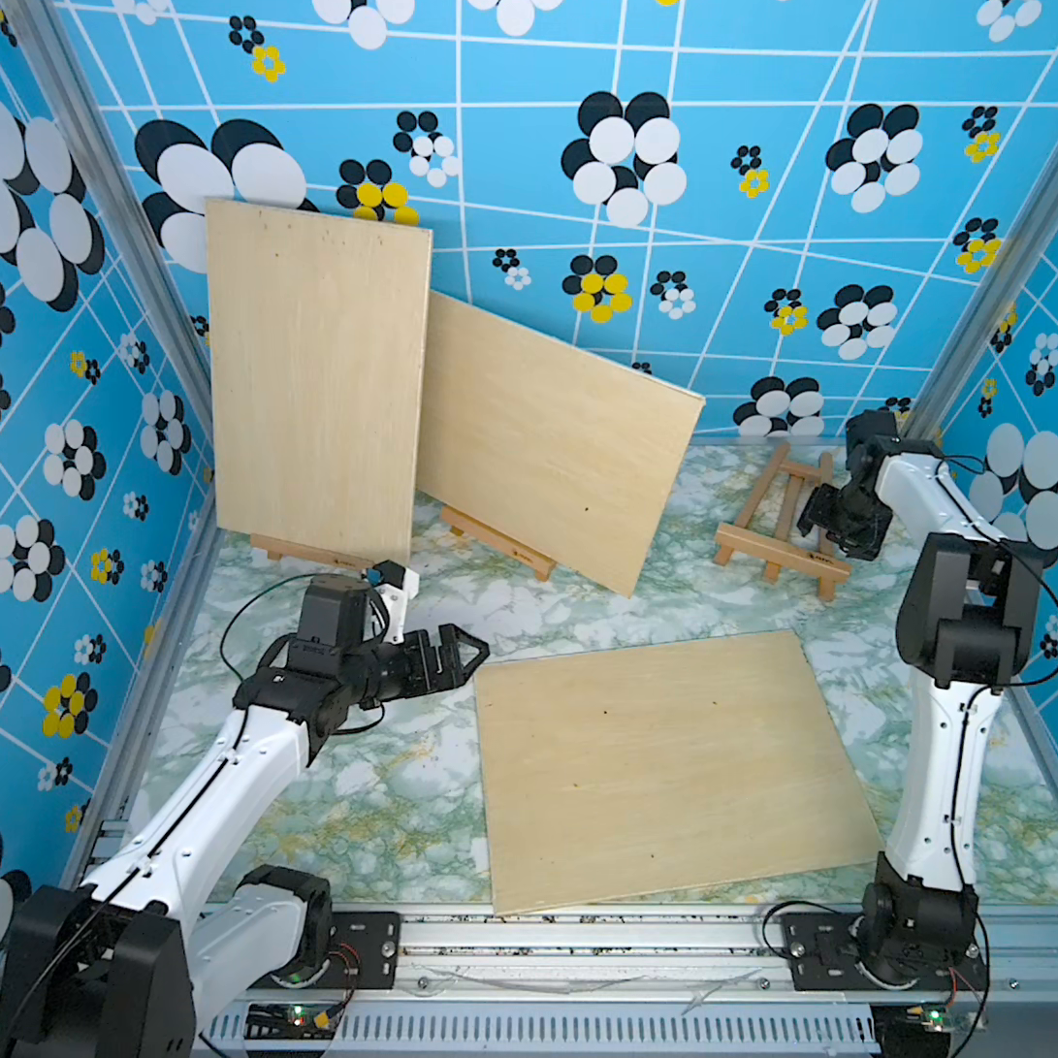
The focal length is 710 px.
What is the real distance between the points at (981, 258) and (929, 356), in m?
0.179
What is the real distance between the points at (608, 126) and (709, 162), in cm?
14.0
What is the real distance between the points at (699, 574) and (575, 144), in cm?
61.3
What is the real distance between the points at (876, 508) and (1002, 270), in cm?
40.7
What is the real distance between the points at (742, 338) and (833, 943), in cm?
81.0
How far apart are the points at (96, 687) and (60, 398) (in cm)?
36.5
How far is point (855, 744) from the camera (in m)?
0.897
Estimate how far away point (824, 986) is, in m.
0.728
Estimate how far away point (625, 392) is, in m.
0.868
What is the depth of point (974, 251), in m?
0.995
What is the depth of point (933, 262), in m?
1.011
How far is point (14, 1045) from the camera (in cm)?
40.6
